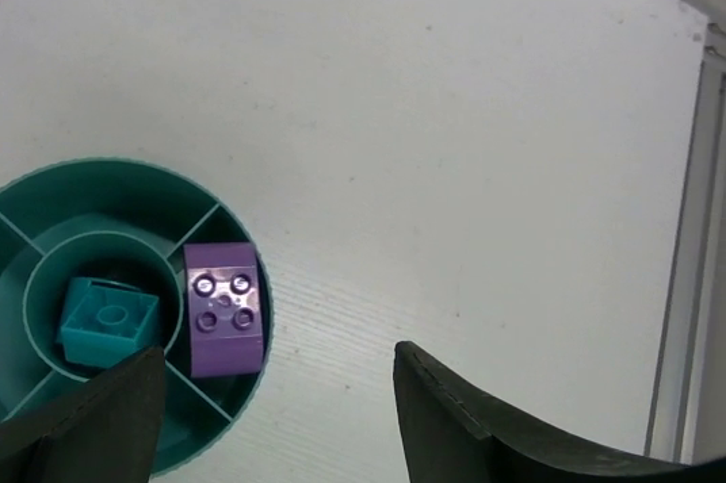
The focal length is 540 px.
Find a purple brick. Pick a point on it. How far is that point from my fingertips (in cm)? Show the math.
Where the fingertips would meet: at (279, 356), depth ≈ 14.9 cm
Purple brick: at (224, 309), depth ≈ 23.4 cm
Forward = object depth - fingertip depth = 23.4 - 14.9 = 8.5 cm
Right of the fingertips ≈ -2.7 cm
Down from the fingertips ≈ -0.9 cm
Distance = √(forward² + right² + down²) = √(8.5² + (-2.7)² + (-0.9)²) = 9.0 cm
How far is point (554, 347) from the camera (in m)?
0.399
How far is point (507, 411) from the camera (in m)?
0.093
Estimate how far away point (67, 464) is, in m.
0.086
